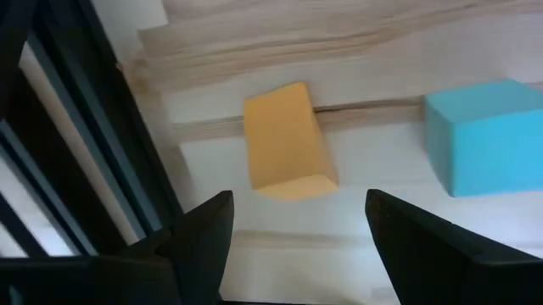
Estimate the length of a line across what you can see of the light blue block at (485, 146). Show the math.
True span ≈ 4.1 cm
Endpoints: (480, 84), (490, 193)
Span in the image = √((490 − 480)² + (193 − 84)²) = 109 px
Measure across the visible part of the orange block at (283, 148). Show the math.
True span ≈ 5.0 cm
Endpoints: (265, 93), (301, 199)
Span in the image = √((301 − 265)² + (199 − 93)²) = 112 px
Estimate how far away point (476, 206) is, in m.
0.134
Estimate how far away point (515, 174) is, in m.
0.090
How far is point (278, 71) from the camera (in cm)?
11.7
